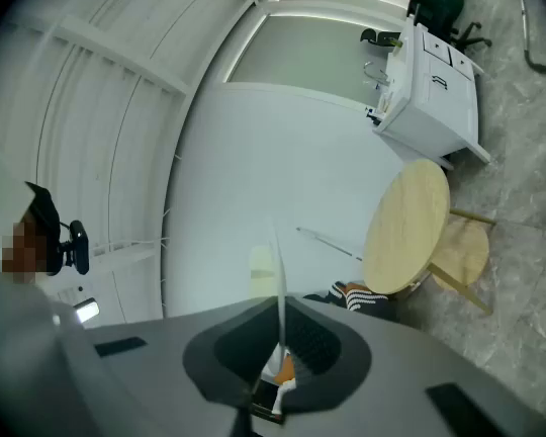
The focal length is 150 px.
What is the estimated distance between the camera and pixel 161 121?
4.322 feet

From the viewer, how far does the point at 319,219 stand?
1.21 meters

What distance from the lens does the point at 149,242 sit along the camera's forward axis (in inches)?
62.84

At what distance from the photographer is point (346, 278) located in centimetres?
119.4

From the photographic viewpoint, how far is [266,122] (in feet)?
4.03

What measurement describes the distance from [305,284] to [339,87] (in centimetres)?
180.6

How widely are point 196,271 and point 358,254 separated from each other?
174.1 cm

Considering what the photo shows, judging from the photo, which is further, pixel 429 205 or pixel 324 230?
pixel 324 230

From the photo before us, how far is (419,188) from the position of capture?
1.351ft

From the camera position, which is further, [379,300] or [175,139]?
[175,139]

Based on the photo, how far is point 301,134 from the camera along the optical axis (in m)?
1.16

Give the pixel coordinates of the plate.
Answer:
(279, 276)

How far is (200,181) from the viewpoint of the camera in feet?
4.89

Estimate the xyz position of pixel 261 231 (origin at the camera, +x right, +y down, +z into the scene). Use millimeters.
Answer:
(-105, 113, 1364)

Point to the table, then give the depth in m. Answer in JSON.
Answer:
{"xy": [408, 226], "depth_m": 0.424}

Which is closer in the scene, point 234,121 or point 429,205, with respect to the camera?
point 429,205

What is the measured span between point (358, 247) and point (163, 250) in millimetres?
2283

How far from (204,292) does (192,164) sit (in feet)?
4.86

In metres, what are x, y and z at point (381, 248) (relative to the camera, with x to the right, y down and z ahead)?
(0.485, 0.132, 0.578)
